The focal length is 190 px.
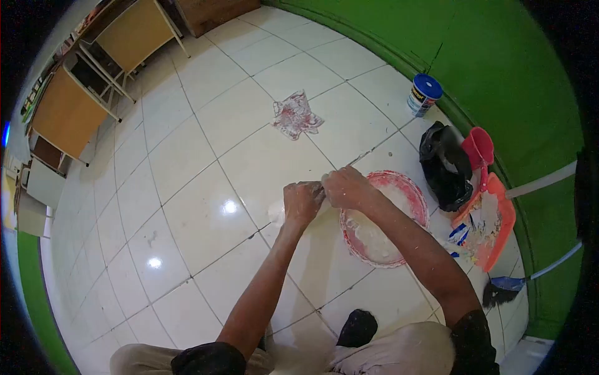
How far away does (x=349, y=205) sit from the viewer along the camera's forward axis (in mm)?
371

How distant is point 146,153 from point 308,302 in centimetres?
92.4

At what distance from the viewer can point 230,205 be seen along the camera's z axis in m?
0.582

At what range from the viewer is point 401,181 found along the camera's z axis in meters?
0.541

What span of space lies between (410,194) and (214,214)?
63.0 cm

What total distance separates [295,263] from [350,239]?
17.3 centimetres

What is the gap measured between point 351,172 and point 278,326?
19.32 inches

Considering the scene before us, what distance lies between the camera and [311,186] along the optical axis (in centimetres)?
43.8

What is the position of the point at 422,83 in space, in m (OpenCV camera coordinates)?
(0.439, -0.389, 0.477)

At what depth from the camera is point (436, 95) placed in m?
0.473

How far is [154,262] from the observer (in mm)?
551

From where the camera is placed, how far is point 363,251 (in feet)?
1.667

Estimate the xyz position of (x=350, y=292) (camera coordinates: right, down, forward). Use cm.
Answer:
(15.7, 28.4, 49.3)

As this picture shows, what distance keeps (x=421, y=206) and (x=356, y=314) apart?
388 mm

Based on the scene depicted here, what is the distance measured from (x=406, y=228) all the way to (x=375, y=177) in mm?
280

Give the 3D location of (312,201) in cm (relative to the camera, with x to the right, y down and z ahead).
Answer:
(3.4, 1.3, 42.7)

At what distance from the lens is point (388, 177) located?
55.0 cm

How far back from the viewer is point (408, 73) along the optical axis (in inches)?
24.82
